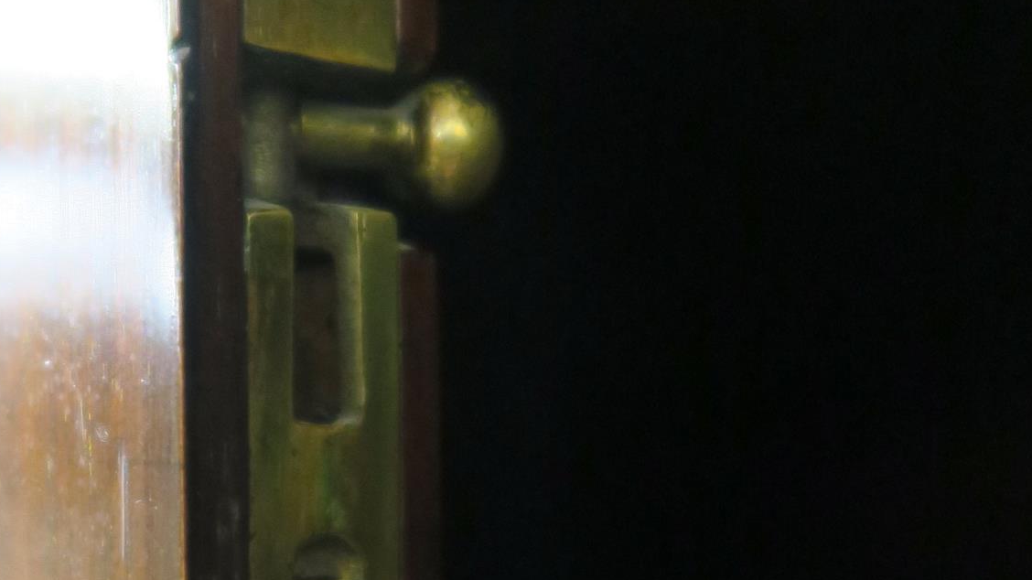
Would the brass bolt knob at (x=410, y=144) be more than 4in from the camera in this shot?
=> yes
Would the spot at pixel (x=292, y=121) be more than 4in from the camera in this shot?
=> yes
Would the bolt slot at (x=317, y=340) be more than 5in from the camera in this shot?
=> yes
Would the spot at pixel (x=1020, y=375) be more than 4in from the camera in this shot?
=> yes
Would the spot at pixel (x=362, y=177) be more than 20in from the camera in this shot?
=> no
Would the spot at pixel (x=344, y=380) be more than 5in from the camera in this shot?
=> yes
